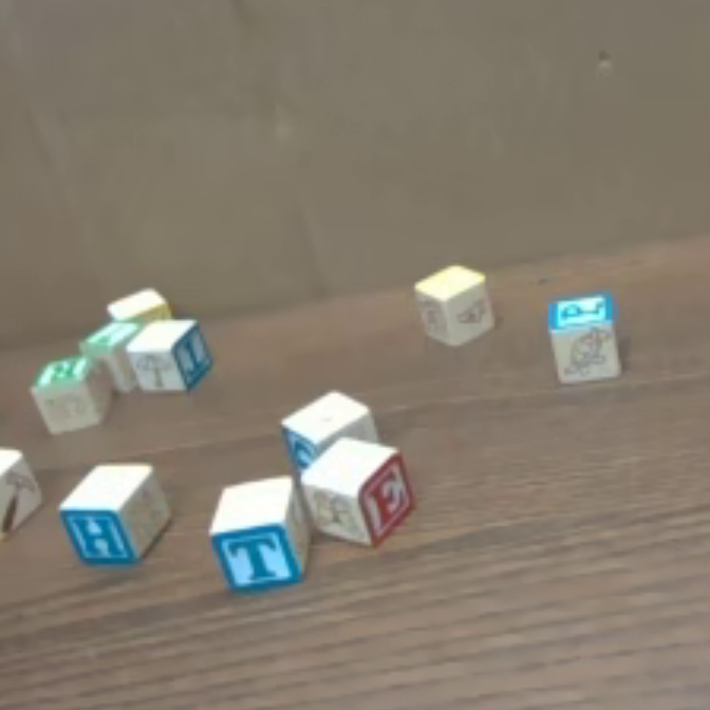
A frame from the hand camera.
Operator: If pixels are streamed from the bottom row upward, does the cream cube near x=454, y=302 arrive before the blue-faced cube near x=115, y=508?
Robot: no
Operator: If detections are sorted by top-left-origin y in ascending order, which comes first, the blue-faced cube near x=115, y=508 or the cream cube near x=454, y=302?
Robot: the cream cube
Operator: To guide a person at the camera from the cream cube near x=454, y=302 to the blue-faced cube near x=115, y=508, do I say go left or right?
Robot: left
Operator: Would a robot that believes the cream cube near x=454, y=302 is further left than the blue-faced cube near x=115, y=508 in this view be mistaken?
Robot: yes
